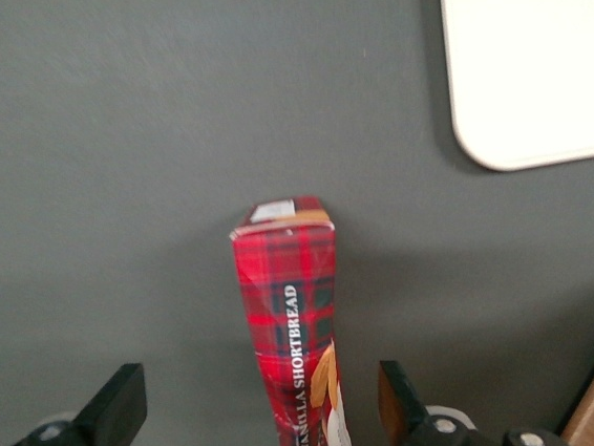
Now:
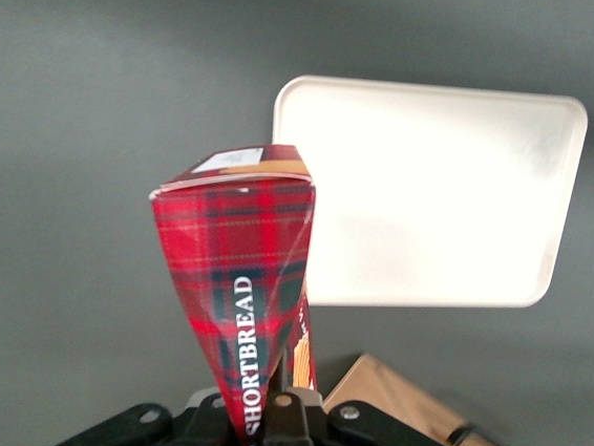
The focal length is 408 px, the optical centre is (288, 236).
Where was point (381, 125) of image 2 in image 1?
out of view
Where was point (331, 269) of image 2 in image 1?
[576, 83]
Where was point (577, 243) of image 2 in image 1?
out of view
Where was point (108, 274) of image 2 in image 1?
[150, 178]
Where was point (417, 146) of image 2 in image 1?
out of view
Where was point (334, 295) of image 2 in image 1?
[589, 139]
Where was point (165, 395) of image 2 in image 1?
hidden
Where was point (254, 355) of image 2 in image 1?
moved
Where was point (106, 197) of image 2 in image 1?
[119, 20]
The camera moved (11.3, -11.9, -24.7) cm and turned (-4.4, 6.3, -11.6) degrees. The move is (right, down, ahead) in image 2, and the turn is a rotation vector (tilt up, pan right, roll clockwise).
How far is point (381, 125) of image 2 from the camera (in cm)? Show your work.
Same point in image 1: out of view, so can't triangulate
Depth: about 47.0 cm
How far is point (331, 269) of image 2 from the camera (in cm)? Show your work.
Same point in image 1: (576, 83)
Lens distortion: small
Corrected for the turn = (576, 83) rotated by (4.4, -6.3, 11.6) degrees = (546, 114)
Parallax in x = 546 - 331 = 215 px
Pixels from centre = 546 - 288 = 258 px
Depth = (focal length * move right - pixels from centre * move ahead) / parallax = (408 * 11.3 - 258 * (-24.7)) / 215 = (4610.4 - (-6372.6)) / 215 = 10983 / 215 = 51.1 cm
